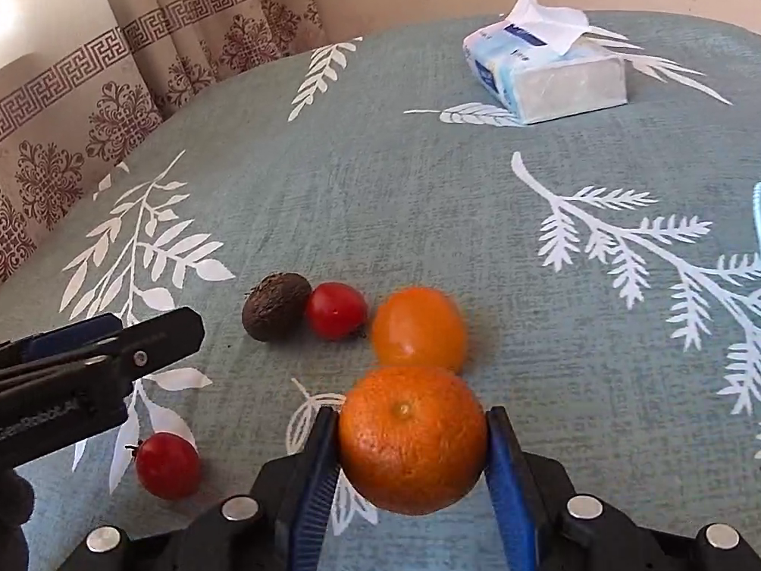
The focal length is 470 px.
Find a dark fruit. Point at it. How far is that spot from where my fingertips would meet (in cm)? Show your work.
Where the fingertips would meet: at (411, 433), depth ≈ 12.9 cm
Dark fruit: at (271, 312), depth ≈ 21.0 cm
Ahead = object depth − fingertip depth = 21.0 − 12.9 = 8.1 cm
Right of the fingertips ≈ -6.4 cm
Down from the fingertips ≈ -3.3 cm
Straight-line distance = √(ahead² + right² + down²) = √(8.1² + (-6.4)² + (-3.3)²) = 10.8 cm
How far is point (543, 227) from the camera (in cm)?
23.6
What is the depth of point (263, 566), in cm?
6.8
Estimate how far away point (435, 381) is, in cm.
11.3
